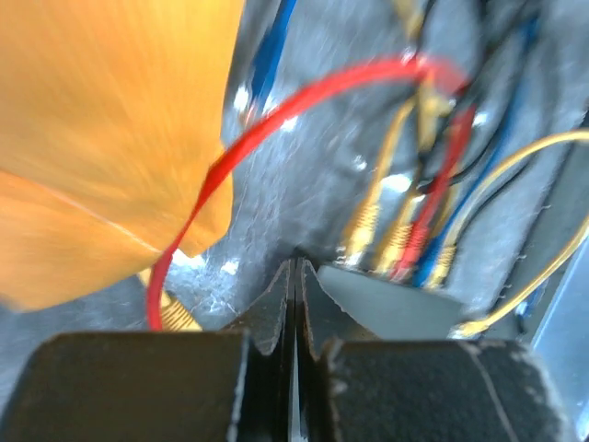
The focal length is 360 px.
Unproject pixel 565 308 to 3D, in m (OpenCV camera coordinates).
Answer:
(0.341, 0.110, 0.458)

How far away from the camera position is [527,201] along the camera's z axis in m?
0.343

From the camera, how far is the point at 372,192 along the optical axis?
0.728 ft

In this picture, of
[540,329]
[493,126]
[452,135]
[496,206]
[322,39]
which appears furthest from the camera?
[540,329]

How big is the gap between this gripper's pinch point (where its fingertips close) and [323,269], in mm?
38

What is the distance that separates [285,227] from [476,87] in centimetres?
17.7

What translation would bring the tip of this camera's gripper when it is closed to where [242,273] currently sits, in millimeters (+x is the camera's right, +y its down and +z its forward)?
(-30, 10, 52)

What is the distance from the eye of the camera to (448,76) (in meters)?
0.242

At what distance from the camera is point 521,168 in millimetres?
321

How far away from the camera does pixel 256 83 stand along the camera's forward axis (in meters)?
0.170

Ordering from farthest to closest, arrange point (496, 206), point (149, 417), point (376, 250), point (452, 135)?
point (496, 206) > point (452, 135) > point (376, 250) > point (149, 417)

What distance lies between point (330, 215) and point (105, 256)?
143 millimetres

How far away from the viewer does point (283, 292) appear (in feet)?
0.351

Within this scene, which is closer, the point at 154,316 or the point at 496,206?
the point at 154,316

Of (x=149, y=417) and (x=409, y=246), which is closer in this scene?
(x=149, y=417)

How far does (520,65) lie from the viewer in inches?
11.02

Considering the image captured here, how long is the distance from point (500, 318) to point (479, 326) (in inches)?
1.92

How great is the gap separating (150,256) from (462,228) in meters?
0.259

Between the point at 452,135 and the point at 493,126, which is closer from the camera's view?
the point at 452,135

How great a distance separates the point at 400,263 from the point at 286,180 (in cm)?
9.1

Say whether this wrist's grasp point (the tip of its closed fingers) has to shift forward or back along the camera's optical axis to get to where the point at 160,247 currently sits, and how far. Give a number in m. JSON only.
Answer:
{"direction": "back", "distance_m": 0.039}

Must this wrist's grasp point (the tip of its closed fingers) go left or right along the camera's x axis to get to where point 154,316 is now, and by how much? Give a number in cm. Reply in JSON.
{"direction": "left", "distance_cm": 6.6}

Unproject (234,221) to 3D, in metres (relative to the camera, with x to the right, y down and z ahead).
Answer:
(-0.034, 0.000, 0.190)

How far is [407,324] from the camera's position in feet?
0.799

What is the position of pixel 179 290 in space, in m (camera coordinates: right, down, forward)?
(-0.062, 0.035, 0.185)

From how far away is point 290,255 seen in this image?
0.706ft
